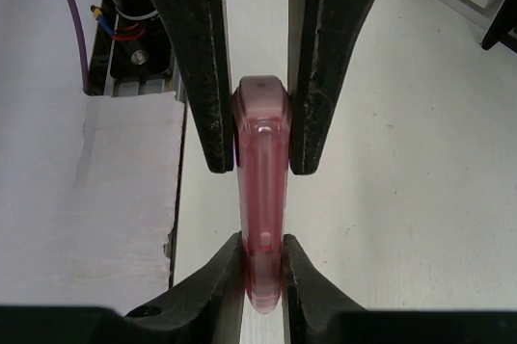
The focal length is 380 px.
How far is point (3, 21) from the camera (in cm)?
47.5
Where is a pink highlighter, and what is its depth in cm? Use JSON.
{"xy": [262, 114], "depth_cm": 8.4}
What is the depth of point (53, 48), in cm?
45.0
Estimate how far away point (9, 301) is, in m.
0.35
